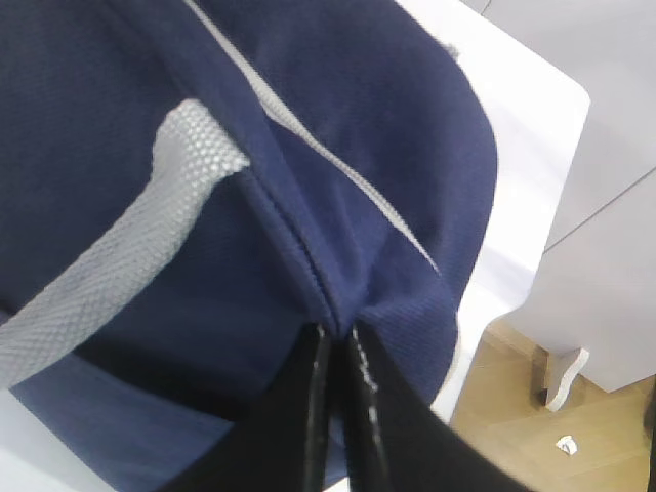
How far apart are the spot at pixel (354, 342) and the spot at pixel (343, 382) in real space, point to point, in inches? 0.3 inches
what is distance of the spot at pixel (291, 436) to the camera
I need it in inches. 2.9 inches
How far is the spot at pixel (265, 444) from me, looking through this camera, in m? 0.072 meters
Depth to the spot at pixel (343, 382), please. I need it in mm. 98 millimeters
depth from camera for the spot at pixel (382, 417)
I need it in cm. 7.8 centimeters
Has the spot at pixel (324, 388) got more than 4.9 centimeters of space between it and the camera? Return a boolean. true
